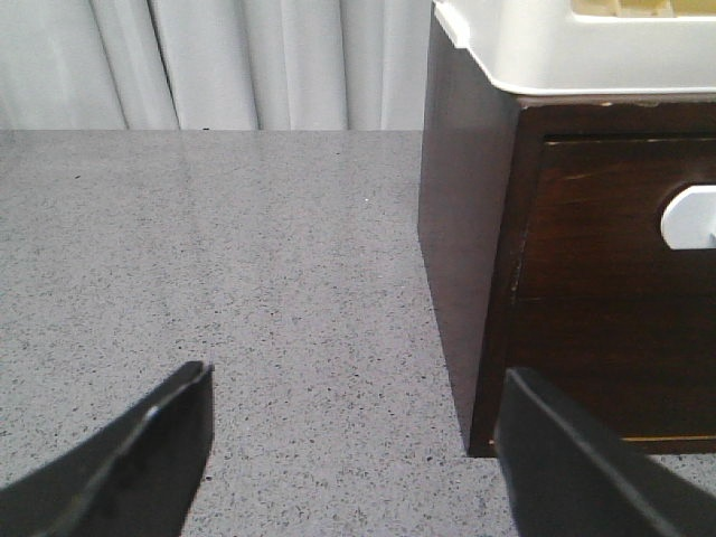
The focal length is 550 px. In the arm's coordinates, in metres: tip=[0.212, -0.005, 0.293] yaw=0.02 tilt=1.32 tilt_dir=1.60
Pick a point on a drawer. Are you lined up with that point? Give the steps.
Drawer: pixel (595, 243)
Where the gripper would land if lowered straight down: below the picture
Gap right in the picture: about 0.104 m
Gap up in the picture: about 0.123 m
Picture right, in the arm's axes = (cos(yaw), sin(yaw)) = (cos(0.02), sin(0.02)) = (1.000, 0.020)
Picture up, in the arm's axes = (-sin(yaw), cos(yaw)) = (-0.020, 1.000)
Move = gap right * picture right + gap up * picture up = 0.104 * (1.000, 0.020) + 0.123 * (-0.020, 1.000) = (0.102, 0.125) m
Goal = tip + move = (0.212, -0.005) + (0.102, 0.125) = (0.314, 0.120) m
Distance to move = sqrt(0.102^2 + 0.125^2) = 0.161 m
Lined up (within 0.02 m)? 0.161 >= 0.02, so no
